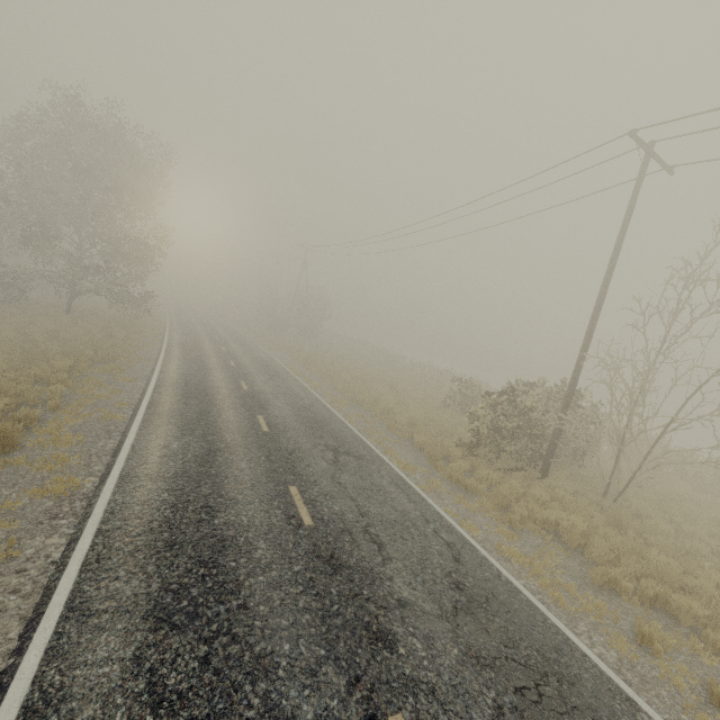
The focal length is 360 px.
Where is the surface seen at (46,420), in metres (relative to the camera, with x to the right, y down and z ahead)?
(-8.44, 1.62, 9.70)

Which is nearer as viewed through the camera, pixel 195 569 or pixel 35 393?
pixel 195 569

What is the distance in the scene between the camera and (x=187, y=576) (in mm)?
5281

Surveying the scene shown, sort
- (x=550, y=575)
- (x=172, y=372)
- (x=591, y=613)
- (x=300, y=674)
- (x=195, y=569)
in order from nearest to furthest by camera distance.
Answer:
(x=300, y=674), (x=195, y=569), (x=591, y=613), (x=550, y=575), (x=172, y=372)

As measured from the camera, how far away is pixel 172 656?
13.6 feet

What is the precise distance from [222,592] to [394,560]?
118 inches

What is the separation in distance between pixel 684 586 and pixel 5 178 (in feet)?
113

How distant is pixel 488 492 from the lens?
37.1 feet

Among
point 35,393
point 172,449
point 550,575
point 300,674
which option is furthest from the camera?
point 35,393

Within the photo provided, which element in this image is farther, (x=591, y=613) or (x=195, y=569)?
(x=591, y=613)

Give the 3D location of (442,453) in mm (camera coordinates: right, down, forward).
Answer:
(3129, 3555, 13625)

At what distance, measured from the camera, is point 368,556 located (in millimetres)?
6547

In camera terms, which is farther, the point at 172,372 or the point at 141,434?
the point at 172,372

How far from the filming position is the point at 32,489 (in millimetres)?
6672

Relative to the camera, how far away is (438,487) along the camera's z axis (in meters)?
10.6

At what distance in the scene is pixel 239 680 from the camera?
13.1 ft

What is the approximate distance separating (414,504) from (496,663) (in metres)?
4.15

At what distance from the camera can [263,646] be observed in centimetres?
444

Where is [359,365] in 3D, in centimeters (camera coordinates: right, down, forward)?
(-5, 44, 3162)

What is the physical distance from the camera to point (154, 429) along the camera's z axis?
10141mm

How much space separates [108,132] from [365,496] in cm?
2525

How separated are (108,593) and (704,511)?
1829 cm
